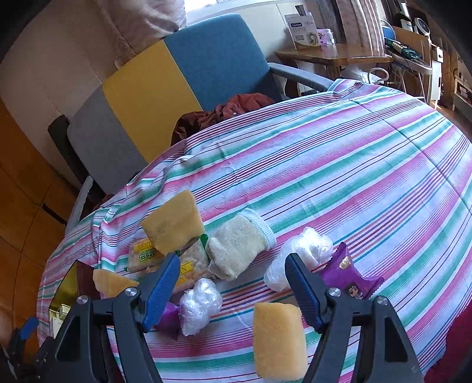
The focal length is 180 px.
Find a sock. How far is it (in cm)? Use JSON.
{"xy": [236, 242], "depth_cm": 18.3}
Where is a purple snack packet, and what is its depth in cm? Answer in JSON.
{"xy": [169, 323], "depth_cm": 16.3}
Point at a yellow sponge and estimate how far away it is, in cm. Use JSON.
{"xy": [282, 337], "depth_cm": 10.3}
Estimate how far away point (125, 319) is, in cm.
5.3
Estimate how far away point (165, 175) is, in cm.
34.0
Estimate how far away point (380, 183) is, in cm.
18.9
